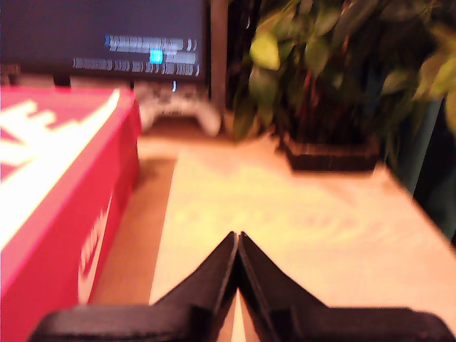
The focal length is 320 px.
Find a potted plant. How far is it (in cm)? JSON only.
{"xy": [330, 74], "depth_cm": 41.3}
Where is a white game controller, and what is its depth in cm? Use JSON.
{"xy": [155, 106], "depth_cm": 56.6}
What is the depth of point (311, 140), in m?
0.51
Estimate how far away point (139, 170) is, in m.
0.46
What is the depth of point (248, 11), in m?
0.45
